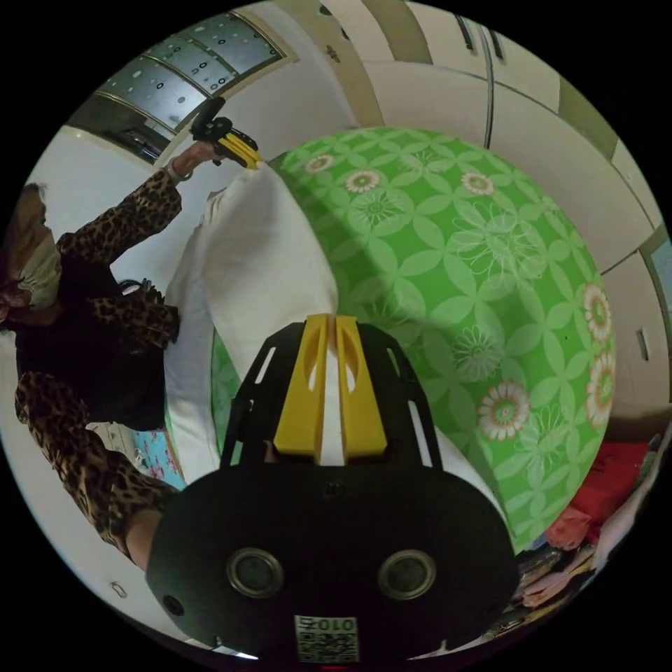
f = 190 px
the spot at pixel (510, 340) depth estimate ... 15.9cm
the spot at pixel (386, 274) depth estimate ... 21.9cm
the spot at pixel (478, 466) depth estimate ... 15.8cm
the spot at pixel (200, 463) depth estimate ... 34.8cm
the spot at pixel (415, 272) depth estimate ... 20.5cm
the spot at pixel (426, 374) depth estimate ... 19.3cm
